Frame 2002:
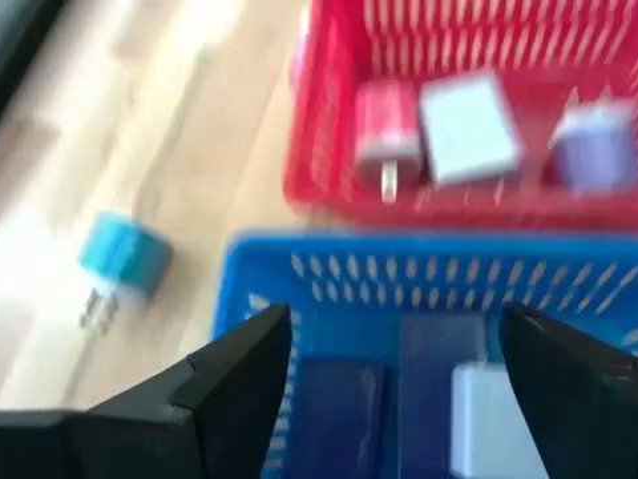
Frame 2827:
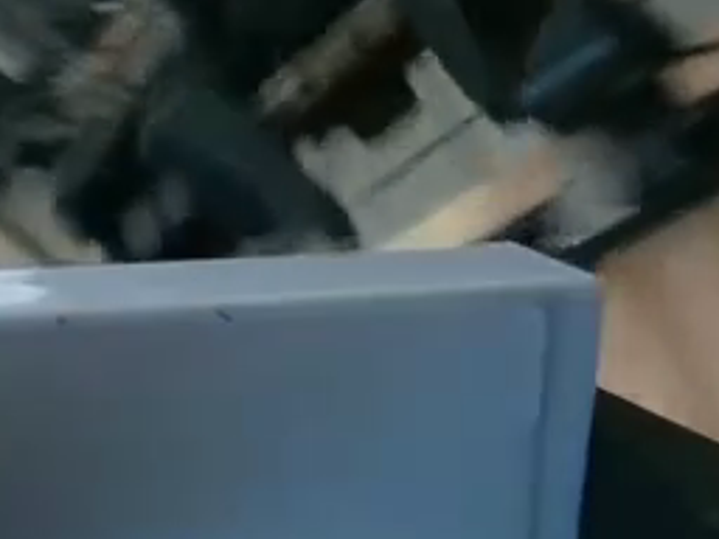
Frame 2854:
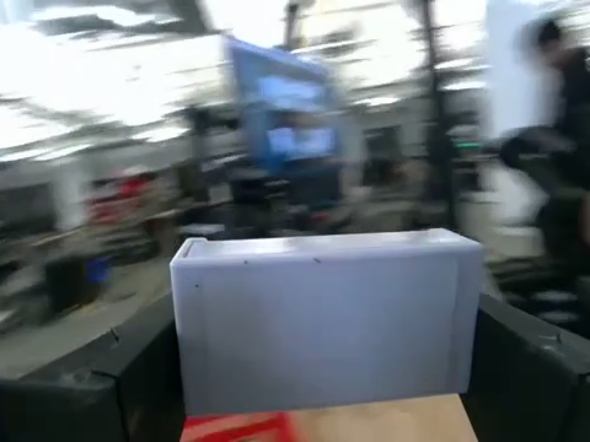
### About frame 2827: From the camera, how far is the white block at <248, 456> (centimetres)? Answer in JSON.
{"result_cm": 8}

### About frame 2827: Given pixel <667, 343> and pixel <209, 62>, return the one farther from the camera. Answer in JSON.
{"result": "pixel <667, 343>"}

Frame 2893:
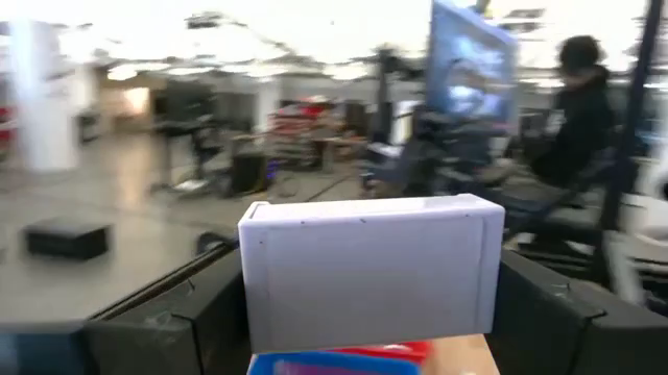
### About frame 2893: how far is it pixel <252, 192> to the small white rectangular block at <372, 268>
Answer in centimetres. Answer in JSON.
{"result_cm": 450}

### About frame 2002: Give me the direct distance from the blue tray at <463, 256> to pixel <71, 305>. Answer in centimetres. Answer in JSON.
{"result_cm": 21}

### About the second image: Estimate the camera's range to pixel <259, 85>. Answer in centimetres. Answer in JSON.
{"result_cm": 27}

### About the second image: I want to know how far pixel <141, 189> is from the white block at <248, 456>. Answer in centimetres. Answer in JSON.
{"result_cm": 20}

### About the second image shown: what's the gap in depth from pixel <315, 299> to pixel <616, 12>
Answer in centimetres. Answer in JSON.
{"result_cm": 48}

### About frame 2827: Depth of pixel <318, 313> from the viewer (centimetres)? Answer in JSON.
{"result_cm": 8}

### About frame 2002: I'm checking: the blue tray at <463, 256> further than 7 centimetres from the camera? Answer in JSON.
{"result": true}

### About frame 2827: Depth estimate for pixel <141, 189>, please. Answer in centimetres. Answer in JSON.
{"result_cm": 27}

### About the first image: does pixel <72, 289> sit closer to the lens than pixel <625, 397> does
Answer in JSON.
{"result": false}

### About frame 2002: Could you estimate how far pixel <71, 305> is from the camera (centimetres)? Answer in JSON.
{"result_cm": 24}

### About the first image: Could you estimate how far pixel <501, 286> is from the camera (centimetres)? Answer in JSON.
{"result_cm": 15}

